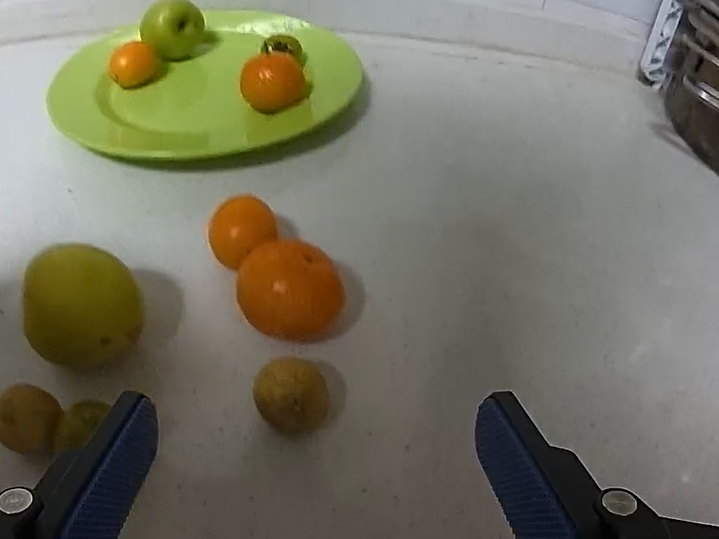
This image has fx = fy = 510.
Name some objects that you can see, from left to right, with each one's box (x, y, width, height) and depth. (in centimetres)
1. green apple: [22, 243, 122, 128], 16.6 cm
2. green plate: [47, 11, 316, 150], 32.3 cm
3. orange fruit: [108, 41, 54, 48], 32.6 cm
4. orange fruit: [207, 194, 71, 76], 21.9 cm
5. orange fruit: [236, 240, 109, 100], 18.9 cm
6. orange fruit: [240, 51, 67, 63], 30.0 cm

